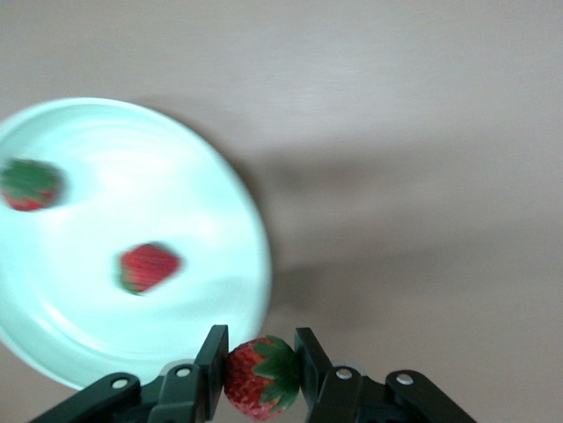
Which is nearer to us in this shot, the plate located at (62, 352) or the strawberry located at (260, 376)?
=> The strawberry, I think.
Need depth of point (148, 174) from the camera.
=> The depth is 21.8cm.
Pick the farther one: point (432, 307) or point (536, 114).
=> Probably point (432, 307).
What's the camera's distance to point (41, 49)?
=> It's roughly 21.2cm from the lens.
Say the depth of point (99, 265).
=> It's roughly 23.5cm from the lens.
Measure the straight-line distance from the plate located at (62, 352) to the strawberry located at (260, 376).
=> I get 18.4cm.
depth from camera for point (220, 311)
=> 22.8cm from the camera.
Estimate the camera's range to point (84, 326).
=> Approximately 24.4cm.
